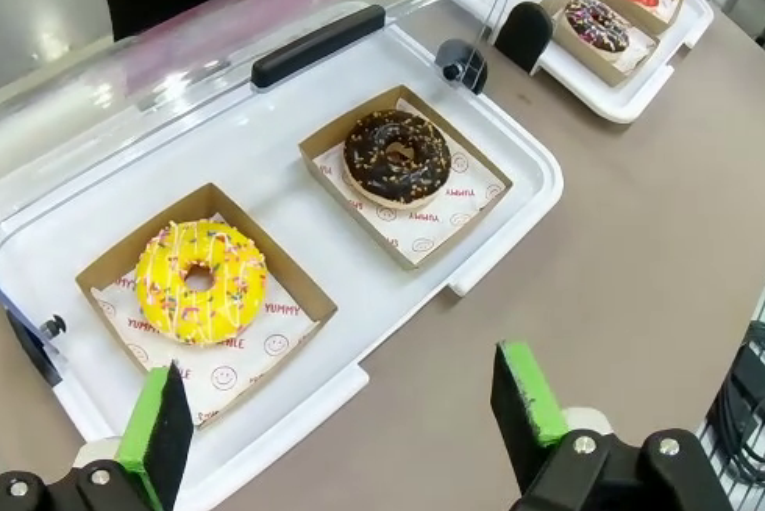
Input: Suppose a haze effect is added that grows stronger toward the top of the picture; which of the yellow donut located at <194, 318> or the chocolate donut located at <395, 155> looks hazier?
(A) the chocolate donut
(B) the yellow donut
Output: A
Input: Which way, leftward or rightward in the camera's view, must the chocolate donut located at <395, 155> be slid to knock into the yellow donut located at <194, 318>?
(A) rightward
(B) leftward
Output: B
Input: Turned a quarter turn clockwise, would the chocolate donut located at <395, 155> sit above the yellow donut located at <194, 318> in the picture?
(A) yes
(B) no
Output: B
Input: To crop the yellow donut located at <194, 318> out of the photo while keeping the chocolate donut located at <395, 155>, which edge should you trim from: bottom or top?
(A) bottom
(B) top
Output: A
